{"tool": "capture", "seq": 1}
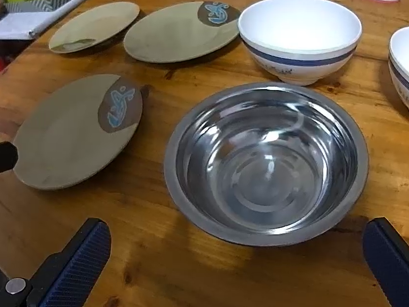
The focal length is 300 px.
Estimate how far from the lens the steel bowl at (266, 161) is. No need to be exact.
22 centimeters.
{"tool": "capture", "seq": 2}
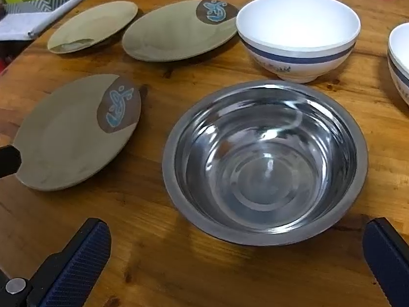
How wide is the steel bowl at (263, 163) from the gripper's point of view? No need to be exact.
13 centimeters.
